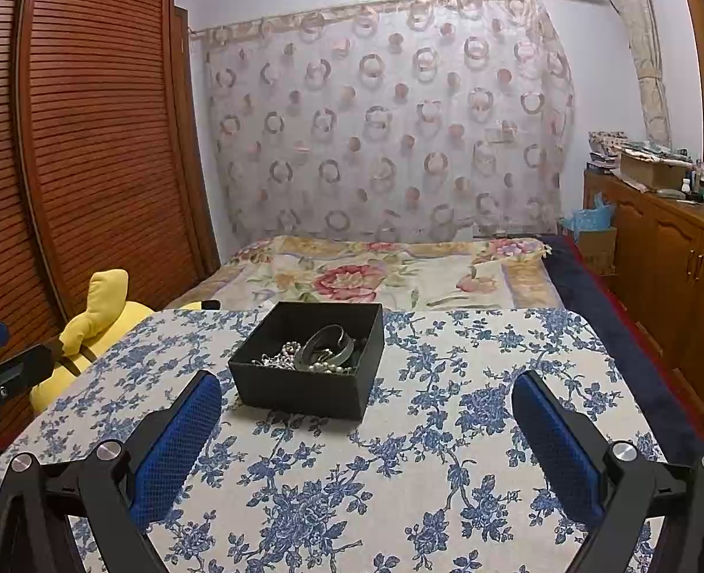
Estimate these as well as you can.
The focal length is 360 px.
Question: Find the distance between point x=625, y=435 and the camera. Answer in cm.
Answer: 23.0cm.

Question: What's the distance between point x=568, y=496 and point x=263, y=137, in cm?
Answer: 237.9cm.

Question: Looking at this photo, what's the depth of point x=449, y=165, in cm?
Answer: 201.2cm.

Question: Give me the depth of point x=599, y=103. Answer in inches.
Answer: 64.1in.

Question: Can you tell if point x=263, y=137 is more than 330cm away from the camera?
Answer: No.

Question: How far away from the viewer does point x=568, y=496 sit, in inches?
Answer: 2.5in.

